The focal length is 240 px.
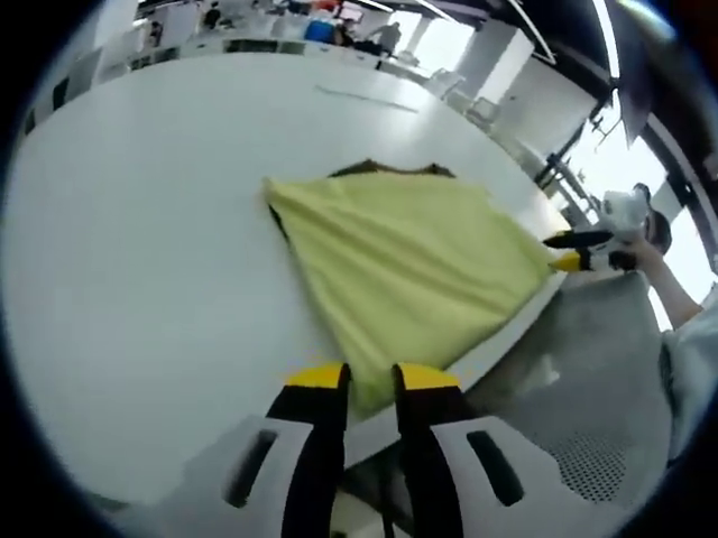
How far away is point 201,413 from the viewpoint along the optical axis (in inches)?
3.43

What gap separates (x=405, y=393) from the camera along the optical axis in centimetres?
8.8

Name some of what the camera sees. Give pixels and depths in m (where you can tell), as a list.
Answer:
- wide white counter (134, 247)
- folded yellow garment (410, 263): 0.201 m

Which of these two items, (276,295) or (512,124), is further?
(512,124)

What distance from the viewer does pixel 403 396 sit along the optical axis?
0.297ft

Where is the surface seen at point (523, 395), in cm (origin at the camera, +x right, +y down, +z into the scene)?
(15.4, 13.1, 17.3)

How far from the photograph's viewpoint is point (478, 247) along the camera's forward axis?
262 mm

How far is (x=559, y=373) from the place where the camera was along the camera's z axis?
0.672ft

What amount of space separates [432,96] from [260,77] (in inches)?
33.36

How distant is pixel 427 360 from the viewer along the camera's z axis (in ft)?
0.496

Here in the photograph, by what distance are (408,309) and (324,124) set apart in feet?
0.975

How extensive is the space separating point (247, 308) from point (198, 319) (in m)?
0.035

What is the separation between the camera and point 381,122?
399mm

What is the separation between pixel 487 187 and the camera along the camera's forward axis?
1.318 feet

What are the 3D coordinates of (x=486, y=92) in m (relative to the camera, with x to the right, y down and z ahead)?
(2.134, -3.104, 3.079)

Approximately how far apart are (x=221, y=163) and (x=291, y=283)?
0.517 ft

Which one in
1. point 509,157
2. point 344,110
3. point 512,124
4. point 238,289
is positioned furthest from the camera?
point 512,124

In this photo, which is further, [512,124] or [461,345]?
[512,124]
